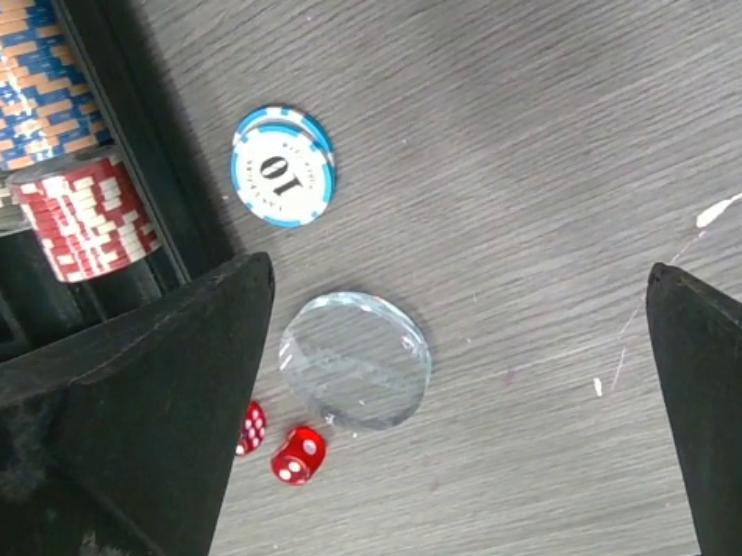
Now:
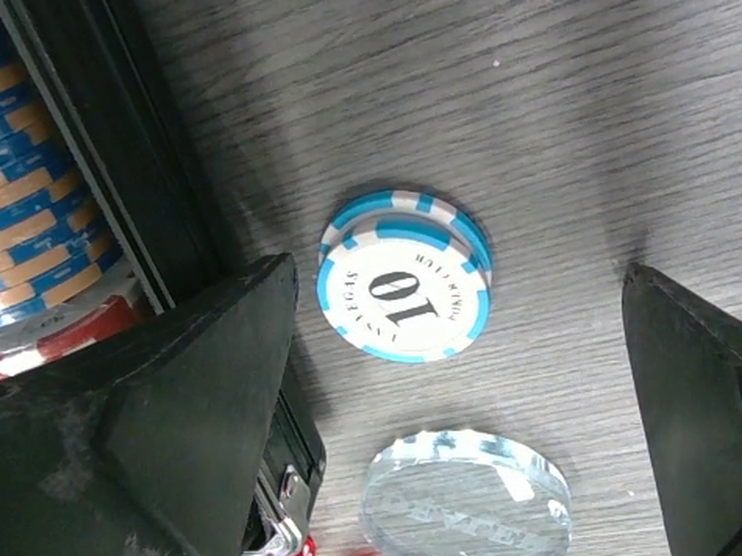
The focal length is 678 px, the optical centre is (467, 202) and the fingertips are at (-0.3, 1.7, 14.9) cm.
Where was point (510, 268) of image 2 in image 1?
[345, 153]
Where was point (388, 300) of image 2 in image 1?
[272, 179]
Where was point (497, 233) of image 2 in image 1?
[332, 129]
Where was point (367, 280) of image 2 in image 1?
[258, 165]
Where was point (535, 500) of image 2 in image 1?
[398, 343]
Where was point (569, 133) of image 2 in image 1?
[356, 56]
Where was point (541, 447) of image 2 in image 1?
[397, 301]
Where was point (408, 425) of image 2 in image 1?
[308, 291]
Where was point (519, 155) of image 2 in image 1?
[333, 74]
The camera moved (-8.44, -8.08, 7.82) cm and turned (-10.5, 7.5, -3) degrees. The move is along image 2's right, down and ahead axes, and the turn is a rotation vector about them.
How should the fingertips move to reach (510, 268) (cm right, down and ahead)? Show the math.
Same point in image 1: (345, 153)
Lens distortion: small
Without the rotation = (345, 153) rotated by (10.5, -7.5, 3) degrees = (251, 12)
Shift in x = 251 - 510 = -259 px
Pixels from centre = 251 - 467 = -216 px
Depth = (focal length * move right - pixels from centre * move ahead) / shift = (678 * (-8.44) - (-216) * 7.82) / (-259) = (-5722.32 - (-1689.12)) / (-259) = -4033.2 / (-259) = 15.6 cm
Right of the camera = (x - centre x) * depth / focal length = (510 - 467) * 15.6 / 678 = 1.0 cm
Down from the camera = (y - centre y) * depth / focal length = (268 - 202) * 15.6 / 678 = 1.5 cm
Offset = (right, down, depth) - fingertips = (1.0, 1.5, 15.6) - (-0.3, 1.7, 14.9) = (1.3, -0.2, 0.7) cm
Would the fingertips close on that exact spot? maybe
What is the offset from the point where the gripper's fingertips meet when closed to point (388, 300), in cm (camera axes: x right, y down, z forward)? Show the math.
Same point in image 1: (272, 179)
Lens distortion: small
Without the rotation = (272, 179) rotated by (10.5, -7.5, 3) degrees = (170, 34)
Shift in y = 34 - 300 = -266 px
Pixels from centre = 34 - 202 = -168 px
Depth = (focal length * move down - pixels from centre * move ahead) / shift = (678 * (-8.08) - (-168) * 7.82) / (-266) = (-5478.24 - (-1313.76)) / (-266) = -4164.48 / (-266) = 15.7 cm
Right of the camera = (x - centre x) * depth / focal length = (388 - 467) * 15.7 / 678 = -1.8 cm
Down from the camera = (y - centre y) * depth / focal length = (300 - 202) * 15.7 / 678 = 2.3 cm
Offset = (right, down, depth) - fingertips = (-1.8, 2.3, 15.7) - (-0.3, 1.7, 14.9) = (-1.5, 0.6, 0.8) cm
Would the fingertips close on that exact spot? yes
